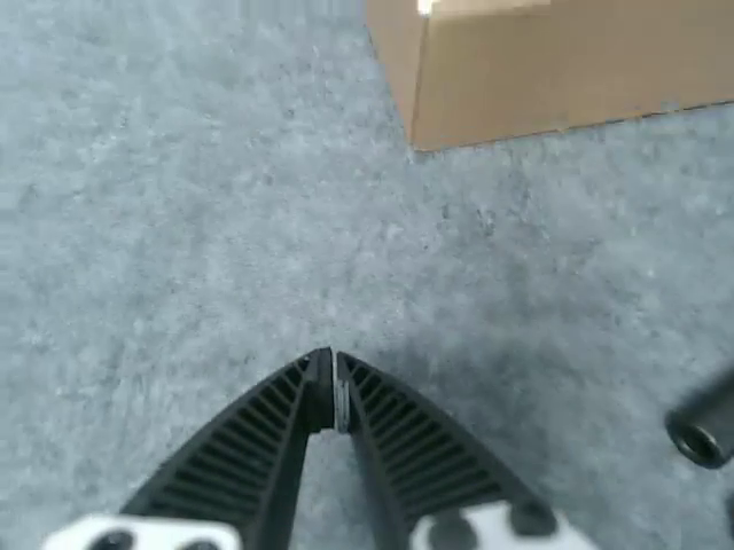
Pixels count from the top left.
1. From the camera, how far is the spot at pixel [490, 93]? Use mm. Digits only.
202
2. Work out how far the spot at pixel [451, 375] is from the camera's viewpoint. Use mm. Digits only.
180
3. what is distance between the spot at pixel [526, 432] and the loose sleeve at pixel [705, 427]
Use mm. Digits only.
53
4. Say the depth of the loose sleeve at pixel [705, 427]. Use mm. Digits only.
158
